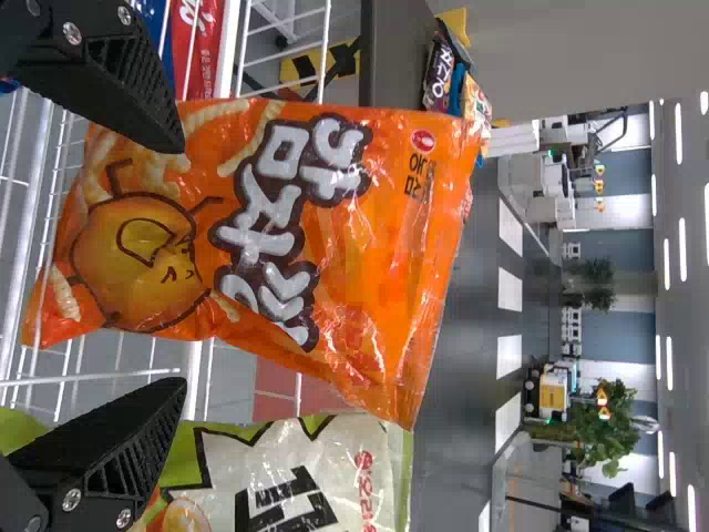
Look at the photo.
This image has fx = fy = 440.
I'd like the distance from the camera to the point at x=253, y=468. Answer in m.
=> The camera is separated from the point at x=253, y=468 by 0.224m.
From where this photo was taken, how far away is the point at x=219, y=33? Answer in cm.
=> The distance between the lens and the point at x=219, y=33 is 35.6cm.
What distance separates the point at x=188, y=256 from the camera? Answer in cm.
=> The range from the camera to the point at x=188, y=256 is 21.7cm.
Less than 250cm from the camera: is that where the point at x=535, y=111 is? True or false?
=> true
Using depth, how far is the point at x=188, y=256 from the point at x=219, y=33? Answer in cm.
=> Measured in 3D, the distance from the point at x=188, y=256 to the point at x=219, y=33 is 23.4cm.
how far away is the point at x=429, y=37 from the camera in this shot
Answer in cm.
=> The range from the camera to the point at x=429, y=37 is 126.3cm.
